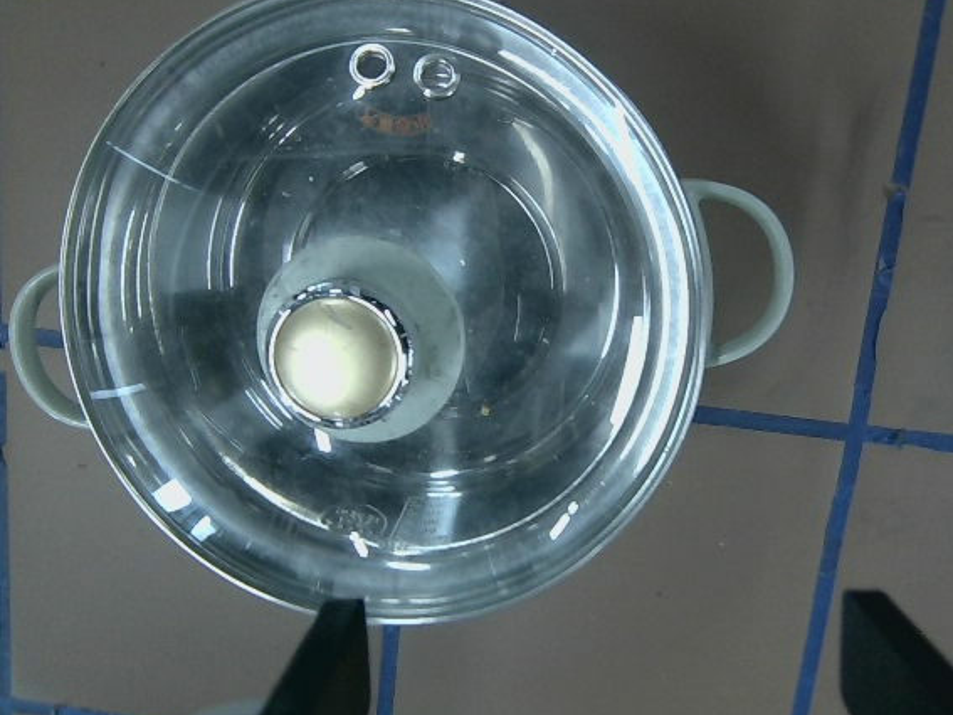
[request] Is the breadth of the pot seen at (382, 271) smaller than 100 mm? Format: JSON
[reply] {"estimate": false}
[request] what is distance of the pot seen at (382, 271) to the camera
Answer in mm. Format: JSON
[reply] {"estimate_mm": 249}
